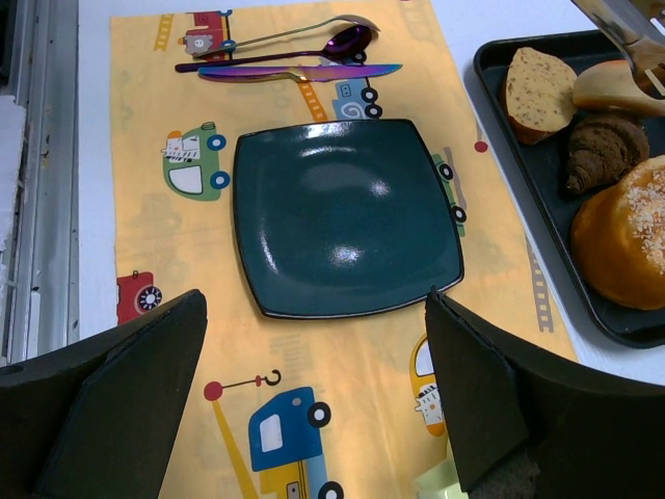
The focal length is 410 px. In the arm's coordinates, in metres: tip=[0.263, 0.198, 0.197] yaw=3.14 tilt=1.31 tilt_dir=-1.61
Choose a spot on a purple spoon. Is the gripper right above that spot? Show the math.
Purple spoon: at (349, 42)
Going straight down, the gripper lands at: (298, 373)
Offset right in the image ≈ 0.040 m
Offset up in the image ≈ 0.340 m
Image right, in the arm's axes = (cos(yaw), sin(yaw)) = (cos(3.14), sin(3.14)) = (-1.000, 0.002)
Image up, in the arm's axes = (-sin(yaw), cos(yaw)) = (-0.002, -1.000)
Move = offset right × image right + offset up × image up = 0.040 × (-1.000, 0.002) + 0.340 × (-0.002, -1.000) = (-0.041, -0.340) m
Goal = tip + move = (0.263, 0.198) + (-0.041, -0.340) = (0.222, -0.142) m
Distance to move = √((-0.041)² + (-0.340)²) = 0.342 m
Lined up (within 0.02 m)? 0.342 ≥ 0.02, so no
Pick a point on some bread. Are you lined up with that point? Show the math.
Bread: at (538, 108)
Going straight down, the gripper lands at: (298, 373)
Offset right in the image ≈ 0.233 m
Offset up in the image ≈ 0.259 m
Image right, in the arm's axes = (cos(yaw), sin(yaw)) = (cos(3.14), sin(3.14)) = (-1.000, 0.002)
Image up, in the arm's axes = (-sin(yaw), cos(yaw)) = (-0.002, -1.000)
Move = offset right × image right + offset up × image up = 0.233 × (-1.000, 0.002) + 0.259 × (-0.002, -1.000) = (-0.234, -0.259) m
Goal = tip + move = (0.263, 0.198) + (-0.234, -0.259) = (0.029, -0.061) m
Distance to move = √((-0.234)² + (-0.259)²) = 0.349 m
Lined up (within 0.02 m)? 0.349 ≥ 0.02, so no
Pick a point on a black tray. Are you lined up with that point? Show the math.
Black tray: at (636, 327)
Going straight down, the gripper lands at: (298, 373)
Offset right in the image ≈ 0.295 m
Offset up in the image ≈ 0.042 m
Image right, in the arm's axes = (cos(yaw), sin(yaw)) = (cos(3.14), sin(3.14)) = (-1.000, 0.002)
Image up, in the arm's axes = (-sin(yaw), cos(yaw)) = (-0.002, -1.000)
Move = offset right × image right + offset up × image up = 0.295 × (-1.000, 0.002) + 0.042 × (-0.002, -1.000) = (-0.295, -0.041) m
Goal = tip + move = (0.263, 0.198) + (-0.295, -0.041) = (-0.032, 0.157) m
Distance to move = √((-0.295)² + (-0.041)²) = 0.298 m
Lined up (within 0.02 m)? 0.298 ≥ 0.02, so no
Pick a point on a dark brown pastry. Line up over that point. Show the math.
Dark brown pastry: at (608, 142)
Going straight down, the gripper lands at: (298, 373)
Offset right in the image ≈ 0.281 m
Offset up in the image ≈ 0.207 m
Image right, in the arm's axes = (cos(yaw), sin(yaw)) = (cos(3.14), sin(3.14)) = (-1.000, 0.002)
Image up, in the arm's axes = (-sin(yaw), cos(yaw)) = (-0.002, -1.000)
Move = offset right × image right + offset up × image up = 0.281 × (-1.000, 0.002) + 0.207 × (-0.002, -1.000) = (-0.281, -0.206) m
Goal = tip + move = (0.263, 0.198) + (-0.281, -0.206) = (-0.018, -0.008) m
Distance to move = √((-0.281)² + (-0.206)²) = 0.348 m
Lined up to begin with (within 0.02 m)? 0.348 ≥ 0.02, so no
